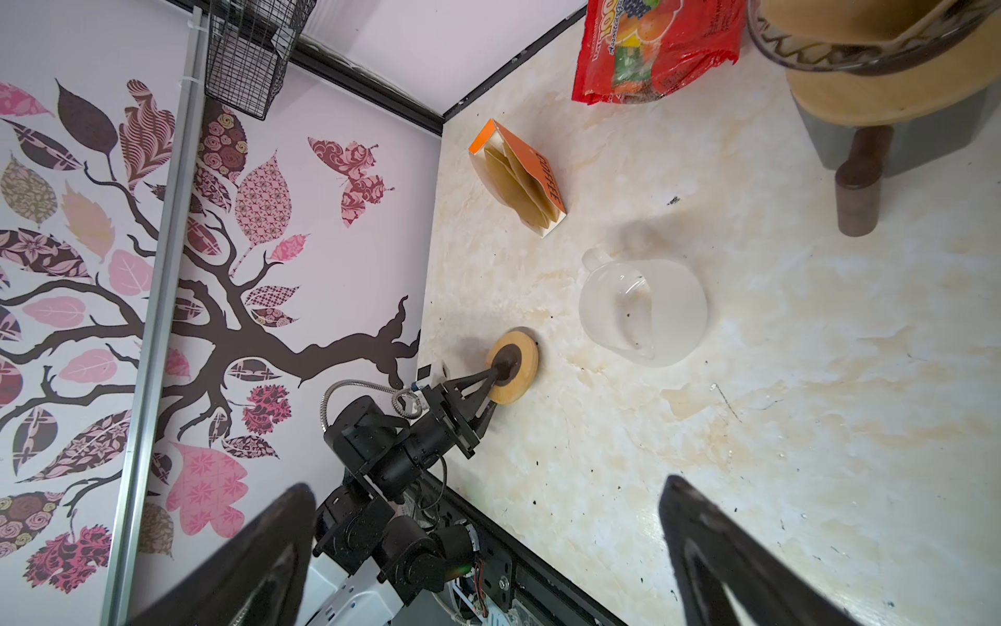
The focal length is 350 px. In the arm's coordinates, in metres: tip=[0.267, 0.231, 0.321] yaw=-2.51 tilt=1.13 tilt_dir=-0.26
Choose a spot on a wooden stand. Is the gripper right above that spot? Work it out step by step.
Wooden stand: at (861, 173)
Spot straight below the gripper: (794, 443)
Offset right in the picture ~ 0.081 m
Offset up in the picture ~ 0.140 m
Picture right, in the arm's axes = (cos(yaw), sin(yaw)) = (cos(-2.51), sin(-2.51)) = (-0.807, -0.590)
Picture up, in the arm's axes = (-sin(yaw), cos(yaw)) = (0.590, -0.807)
Move = offset right * picture right + offset up * picture up = 0.081 * (-0.807, -0.590) + 0.140 * (0.590, -0.807) = (0.017, -0.161) m
Goal = tip + move = (0.267, 0.231) + (0.017, -0.161) = (0.284, 0.070) m
Length of the move = sqrt(0.017**2 + (-0.161)**2) = 0.162 m
Lined up (within 0.02 m)? 0.162 >= 0.02, so no
